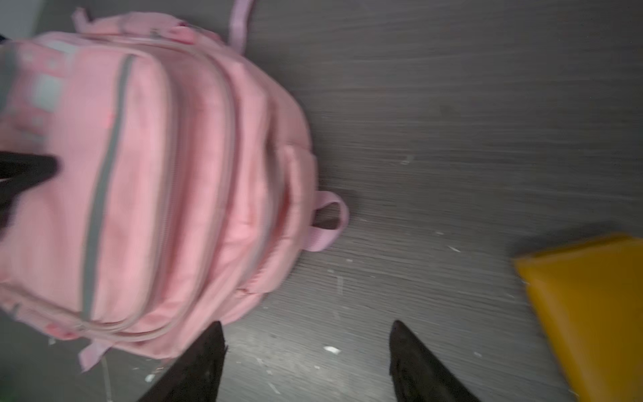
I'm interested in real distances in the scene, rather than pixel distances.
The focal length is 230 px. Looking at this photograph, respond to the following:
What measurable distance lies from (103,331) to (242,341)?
0.122 meters

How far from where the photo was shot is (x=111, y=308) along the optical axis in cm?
17.7

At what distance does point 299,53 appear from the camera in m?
0.288

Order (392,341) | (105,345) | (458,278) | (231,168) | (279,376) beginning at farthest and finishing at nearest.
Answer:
(105,345), (279,376), (458,278), (231,168), (392,341)

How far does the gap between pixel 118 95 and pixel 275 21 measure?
8.86 inches

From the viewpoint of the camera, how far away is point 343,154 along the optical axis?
0.814ft

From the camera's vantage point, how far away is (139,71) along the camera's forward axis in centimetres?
17.3

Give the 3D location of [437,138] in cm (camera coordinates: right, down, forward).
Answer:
(12.7, -5.9, 22.3)

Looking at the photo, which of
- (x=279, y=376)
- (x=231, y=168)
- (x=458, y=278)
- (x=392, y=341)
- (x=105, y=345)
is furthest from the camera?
(x=105, y=345)

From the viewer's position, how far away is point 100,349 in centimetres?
29.7

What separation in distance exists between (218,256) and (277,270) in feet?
0.144

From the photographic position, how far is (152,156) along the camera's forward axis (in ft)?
0.544

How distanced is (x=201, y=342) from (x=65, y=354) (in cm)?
41.7

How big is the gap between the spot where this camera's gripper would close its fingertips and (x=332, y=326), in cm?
14.5

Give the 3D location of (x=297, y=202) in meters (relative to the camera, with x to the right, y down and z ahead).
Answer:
(-0.009, 0.000, 0.167)

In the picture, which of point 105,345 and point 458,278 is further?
point 105,345

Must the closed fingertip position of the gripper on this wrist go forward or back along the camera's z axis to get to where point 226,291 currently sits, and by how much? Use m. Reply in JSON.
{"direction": "forward", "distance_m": 0.066}

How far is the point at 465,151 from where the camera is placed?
0.702 ft

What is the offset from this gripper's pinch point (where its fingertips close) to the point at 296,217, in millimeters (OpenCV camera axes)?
(-8, -39, 74)

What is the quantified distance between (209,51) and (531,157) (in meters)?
0.302

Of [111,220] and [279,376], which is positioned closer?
[111,220]

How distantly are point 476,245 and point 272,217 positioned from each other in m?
0.181

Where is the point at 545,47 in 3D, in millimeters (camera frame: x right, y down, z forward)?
(221, -135, 210)

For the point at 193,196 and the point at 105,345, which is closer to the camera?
the point at 193,196

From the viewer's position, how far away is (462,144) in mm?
216

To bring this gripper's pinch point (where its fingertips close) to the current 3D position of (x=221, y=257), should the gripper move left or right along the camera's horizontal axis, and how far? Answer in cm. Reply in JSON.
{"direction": "left", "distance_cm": 6.3}

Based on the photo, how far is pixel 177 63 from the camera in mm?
187
